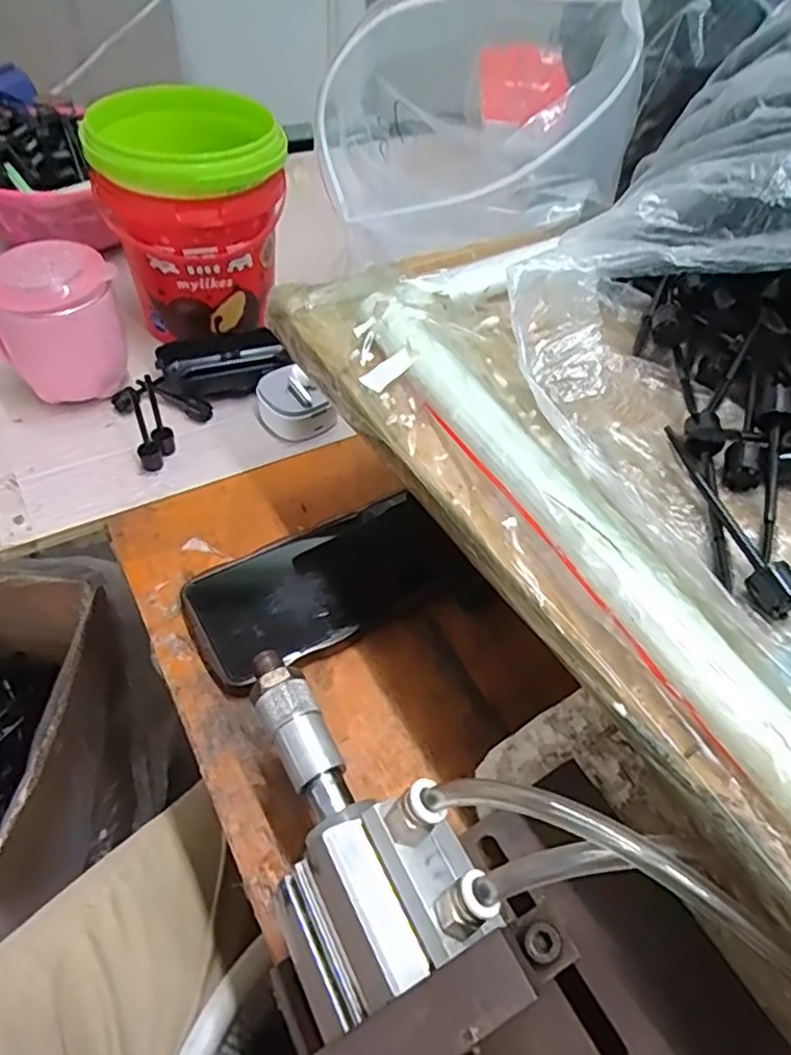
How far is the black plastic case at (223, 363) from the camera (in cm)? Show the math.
Opposite edges: (162, 376), (289, 355)
Actual size across the line of sight: about 10.1 cm
Size in the image = sqrt((289 - 162)^2 + (376 - 355)^2) = 129 px
Focal length: about 660 px
Distance from the camera = focal length * actual size / size in the image = 660 * 10.1 / 129 = 51.7 cm
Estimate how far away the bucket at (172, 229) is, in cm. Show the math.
Opposite edges: (182, 84), (182, 340)
Actual size across the line of sight: about 20.0 cm
Size in the image = 340 - 84 = 256 px
Distance from the camera = focal length * actual size / size in the image = 660 * 20.0 / 256 = 51.6 cm
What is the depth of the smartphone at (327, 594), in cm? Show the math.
Opposite edges: (197, 646), (442, 529)
Actual size across the line of sight: about 16.2 cm
Size in the image = sqrt((442 - 197)^2 + (646 - 529)^2) = 272 px
Distance from the camera = focal length * actual size / size in the image = 660 * 16.2 / 272 = 39.3 cm
